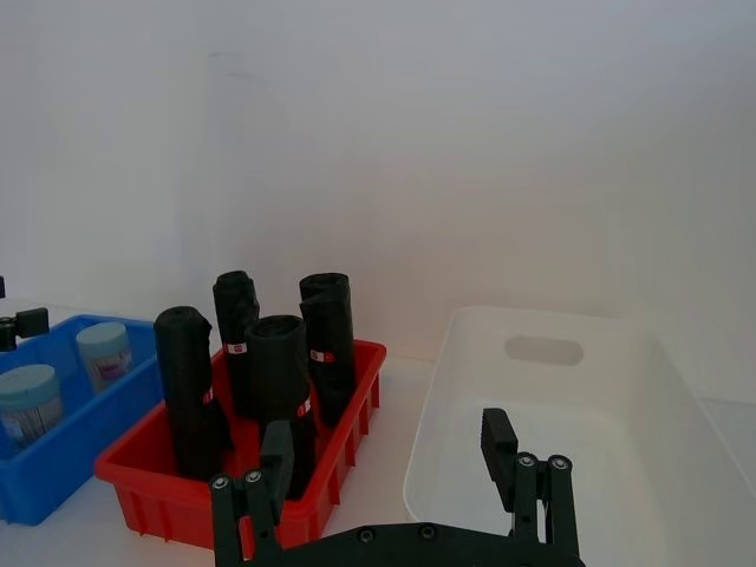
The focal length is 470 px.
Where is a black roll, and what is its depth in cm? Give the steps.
Location: (201, 434)
Endpoints: (166, 398), (211, 390)
Span in pixels = sqrt((211 - 166)**2 + (398 - 390)**2) = 46 px
Physical span ~ 3.6 cm
Distance from the camera = focal length * physical span / span in pixels = 470 * 3.6 / 46 = 36.8 cm
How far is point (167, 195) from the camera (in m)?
0.627
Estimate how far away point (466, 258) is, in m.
0.547
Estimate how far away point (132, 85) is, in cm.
57.6
